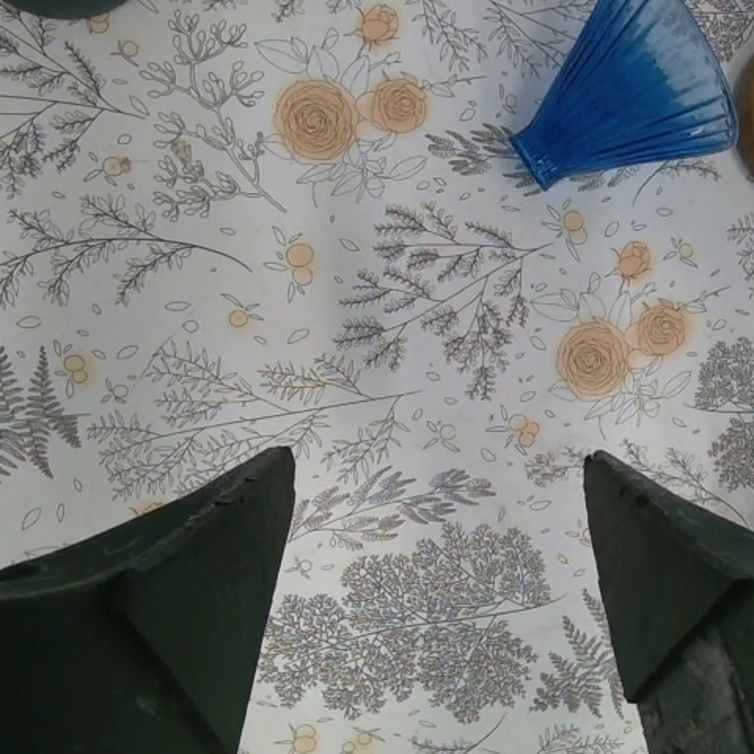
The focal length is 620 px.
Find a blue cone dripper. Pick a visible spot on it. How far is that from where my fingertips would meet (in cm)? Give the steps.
Where the fingertips would meet: at (435, 462), depth: about 14.9 cm
Blue cone dripper: at (638, 93), depth: about 27.2 cm
Forward = object depth - fingertip depth = 27.2 - 14.9 = 12.3 cm
Right of the fingertips: about 8.9 cm
Down from the fingertips: about -14.9 cm
Distance = sqrt(forward^2 + right^2 + down^2) = sqrt(12.3^2 + 8.9^2 + (-14.9)^2) = 21.3 cm
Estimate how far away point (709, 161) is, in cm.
32.3
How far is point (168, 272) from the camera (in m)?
0.289
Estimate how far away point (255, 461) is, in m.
0.132
